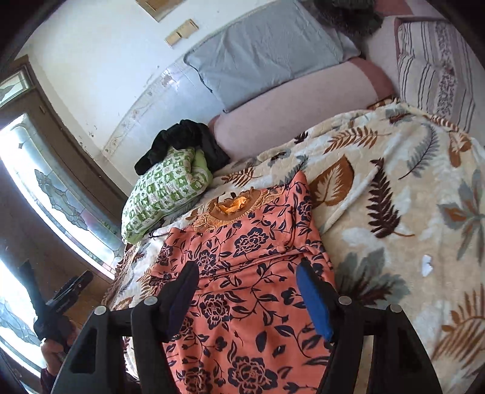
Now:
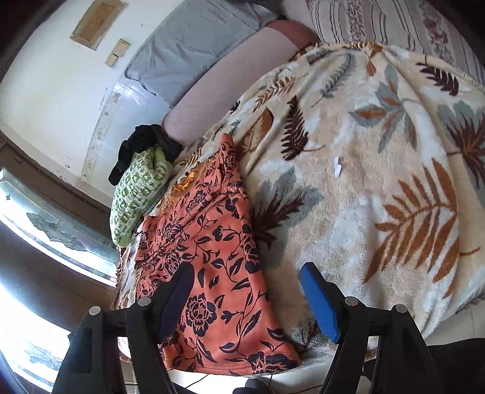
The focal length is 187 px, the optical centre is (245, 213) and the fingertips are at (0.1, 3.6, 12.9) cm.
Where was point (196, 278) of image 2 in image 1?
[253, 339]
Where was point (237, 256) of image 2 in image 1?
[315, 331]
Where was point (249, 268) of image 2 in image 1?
[329, 347]
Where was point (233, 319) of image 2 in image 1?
[300, 391]
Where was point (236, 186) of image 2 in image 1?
[319, 248]
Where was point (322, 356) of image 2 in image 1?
out of view
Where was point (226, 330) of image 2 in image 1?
out of view
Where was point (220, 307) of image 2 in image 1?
[284, 378]
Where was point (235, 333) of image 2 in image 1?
out of view
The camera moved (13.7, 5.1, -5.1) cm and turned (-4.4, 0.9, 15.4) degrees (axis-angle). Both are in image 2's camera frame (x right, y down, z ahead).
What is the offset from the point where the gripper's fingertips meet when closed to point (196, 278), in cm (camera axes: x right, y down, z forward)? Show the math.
Same point in image 1: (253, 339)
Lens distortion: too large to triangulate
Estimated depth ~ 30.0 cm
Right of the camera ~ -8.5 cm
Down from the camera ~ 11.0 cm
From the fingertips = (right, down, depth) - fingertips = (-8.5, 11.0, 30.0) - (0.1, 3.6, 12.9) = (-8.6, 7.4, 17.1) cm
If I closed now, would that point be between the fingertips? no
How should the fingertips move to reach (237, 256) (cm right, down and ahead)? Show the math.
Same point in image 1: (315, 331)
Lens distortion: too large to triangulate
Estimated depth ~ 26.4 cm
Right of the camera = (x - centre x) * depth / focal length = (237 - 245) * 26.4 / 187 = -1.1 cm
Down from the camera = (y - centre y) * depth / focal length = (256 - 213) * 26.4 / 187 = 6.1 cm
From the fingertips = (right, down, depth) - fingertips = (-1.1, 6.1, 26.4) - (0.1, 3.6, 12.9) = (-1.2, 2.5, 13.5) cm
If I closed now, would that point be between the fingertips? no
